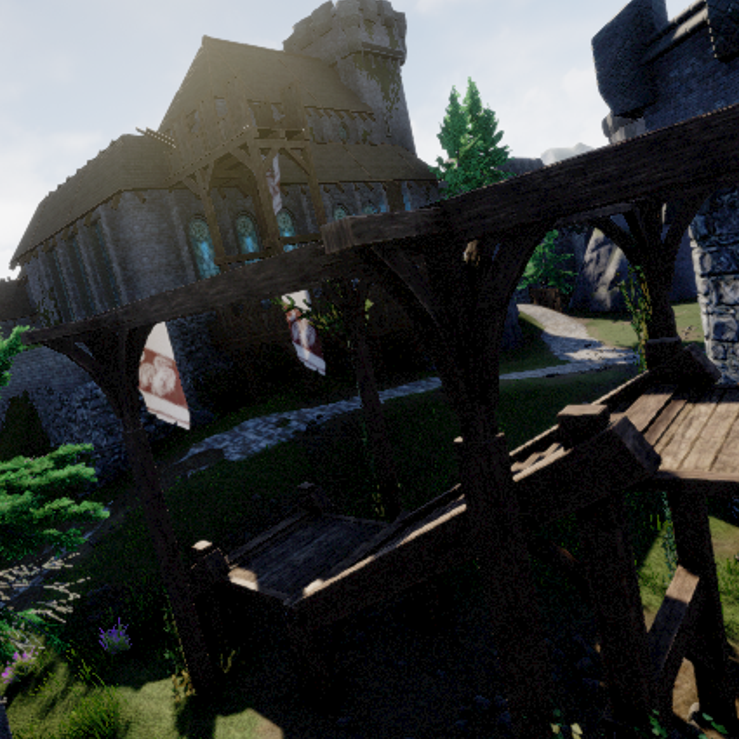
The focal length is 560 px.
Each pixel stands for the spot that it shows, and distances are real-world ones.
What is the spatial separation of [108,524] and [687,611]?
602 inches

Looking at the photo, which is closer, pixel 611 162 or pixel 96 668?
pixel 611 162

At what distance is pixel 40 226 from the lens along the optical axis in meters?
31.6

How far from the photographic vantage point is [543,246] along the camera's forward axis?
53791 mm

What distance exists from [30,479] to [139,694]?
4.41 metres

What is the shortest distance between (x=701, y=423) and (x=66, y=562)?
1630cm

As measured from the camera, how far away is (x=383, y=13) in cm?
4415

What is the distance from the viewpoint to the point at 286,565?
1072 cm

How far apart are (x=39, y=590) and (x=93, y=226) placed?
18.8 metres

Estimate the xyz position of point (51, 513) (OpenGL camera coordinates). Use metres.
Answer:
(-5.04, -2.26, -8.33)

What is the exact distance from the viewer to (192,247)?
88.5 ft

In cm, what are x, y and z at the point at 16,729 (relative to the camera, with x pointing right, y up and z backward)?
(-662, -670, -985)

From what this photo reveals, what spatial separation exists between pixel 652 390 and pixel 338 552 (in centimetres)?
633

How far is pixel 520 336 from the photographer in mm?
42664

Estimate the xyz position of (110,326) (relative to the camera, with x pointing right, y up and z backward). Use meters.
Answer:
(-3.88, 0.66, -7.92)

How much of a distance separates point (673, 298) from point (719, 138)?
50547 mm

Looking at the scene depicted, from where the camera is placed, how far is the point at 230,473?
56.1 feet

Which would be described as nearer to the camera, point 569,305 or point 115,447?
point 115,447

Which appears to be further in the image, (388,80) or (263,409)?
(388,80)

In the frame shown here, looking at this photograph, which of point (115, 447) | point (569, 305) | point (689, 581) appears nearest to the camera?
point (689, 581)

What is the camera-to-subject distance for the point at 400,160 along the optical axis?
42139 millimetres

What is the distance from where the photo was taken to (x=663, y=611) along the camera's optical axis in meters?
7.38

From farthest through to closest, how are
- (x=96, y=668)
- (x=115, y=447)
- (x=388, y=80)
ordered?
(x=388, y=80) → (x=115, y=447) → (x=96, y=668)
